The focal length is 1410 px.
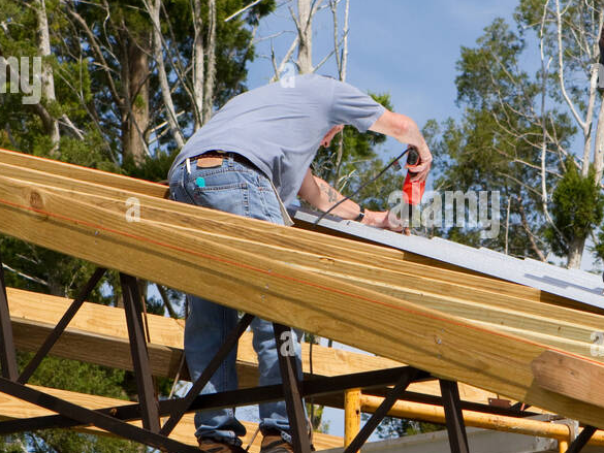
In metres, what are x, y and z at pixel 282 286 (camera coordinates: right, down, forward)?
(-0.06, 0.20, 4.66)

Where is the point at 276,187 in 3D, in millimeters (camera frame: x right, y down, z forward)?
(-115, -177, 6429)

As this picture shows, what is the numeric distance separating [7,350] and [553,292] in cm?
230

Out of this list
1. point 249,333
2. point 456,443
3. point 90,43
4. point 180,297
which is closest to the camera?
point 456,443

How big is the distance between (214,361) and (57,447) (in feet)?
45.0

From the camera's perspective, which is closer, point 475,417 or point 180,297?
point 475,417

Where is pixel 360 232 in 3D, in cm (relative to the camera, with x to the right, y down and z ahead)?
(32, 3, 772)

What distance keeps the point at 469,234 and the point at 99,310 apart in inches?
750

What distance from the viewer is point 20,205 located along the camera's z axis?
5.28 m

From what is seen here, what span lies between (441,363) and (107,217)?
147 centimetres

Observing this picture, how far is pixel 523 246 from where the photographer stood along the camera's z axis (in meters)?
27.4

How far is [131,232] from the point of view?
16.4 ft

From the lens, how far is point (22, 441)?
62.7ft

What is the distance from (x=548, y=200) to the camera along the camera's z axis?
87.1 feet

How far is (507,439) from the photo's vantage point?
5.97 metres

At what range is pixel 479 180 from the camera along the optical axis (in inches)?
1104

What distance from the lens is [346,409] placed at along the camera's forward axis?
6077mm

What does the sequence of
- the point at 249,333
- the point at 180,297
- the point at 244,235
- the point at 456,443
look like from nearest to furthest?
the point at 456,443 → the point at 244,235 → the point at 249,333 → the point at 180,297

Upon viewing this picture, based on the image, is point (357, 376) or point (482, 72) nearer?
point (357, 376)

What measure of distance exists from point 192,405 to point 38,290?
50.2 ft

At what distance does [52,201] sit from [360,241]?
2.76 meters

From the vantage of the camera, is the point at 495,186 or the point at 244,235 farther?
the point at 495,186

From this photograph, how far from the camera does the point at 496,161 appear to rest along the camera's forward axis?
27761 millimetres
